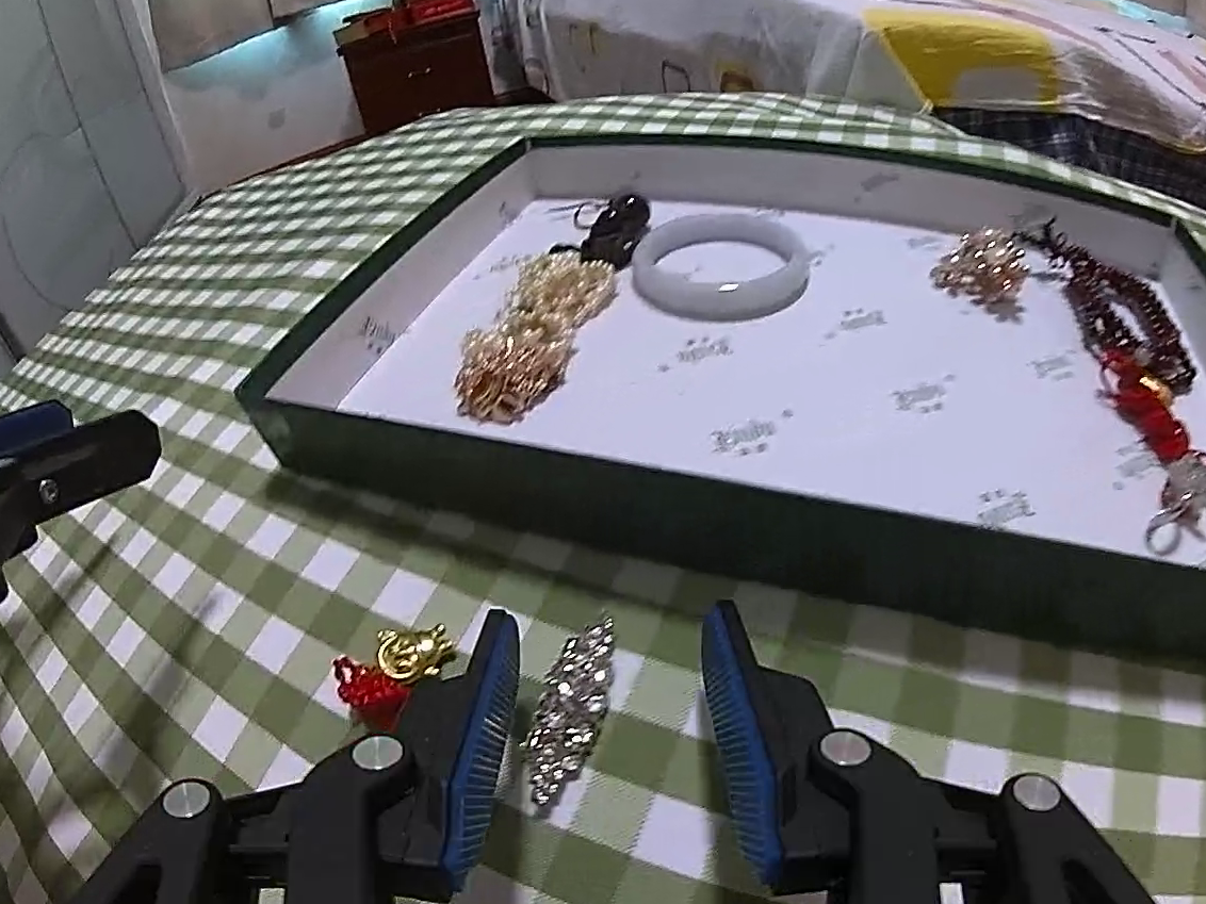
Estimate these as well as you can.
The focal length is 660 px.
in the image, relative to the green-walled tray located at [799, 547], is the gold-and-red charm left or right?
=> left
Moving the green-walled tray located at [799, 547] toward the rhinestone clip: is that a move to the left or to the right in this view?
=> left
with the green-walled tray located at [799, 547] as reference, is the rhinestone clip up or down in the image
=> down
